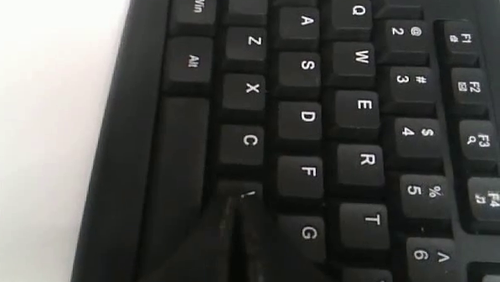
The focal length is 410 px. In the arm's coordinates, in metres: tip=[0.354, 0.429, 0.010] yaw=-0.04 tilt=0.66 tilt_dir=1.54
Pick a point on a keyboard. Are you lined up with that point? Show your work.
Keyboard: pixel (317, 80)
Spot straight below the gripper: (236, 248)
Gap right in the image: about 0.028 m
Gap up in the image: about 0.056 m
Image right, in the arm's axes = (cos(yaw), sin(yaw)) = (cos(-0.04), sin(-0.04)) = (0.999, -0.040)
Image up, in the arm's axes = (-sin(yaw), cos(yaw)) = (0.040, 0.999)
Move = gap right * image right + gap up * image up = 0.028 * (0.999, -0.040) + 0.056 * (0.040, 0.999) = (0.030, 0.055) m
Target = tip + move = (0.354, 0.429) + (0.030, 0.055) = (0.384, 0.484) m
Distance to move = sqrt(0.030^2 + 0.055^2) = 0.063 m
Lined up (within 0.02 m)? 0.063 >= 0.02, so no
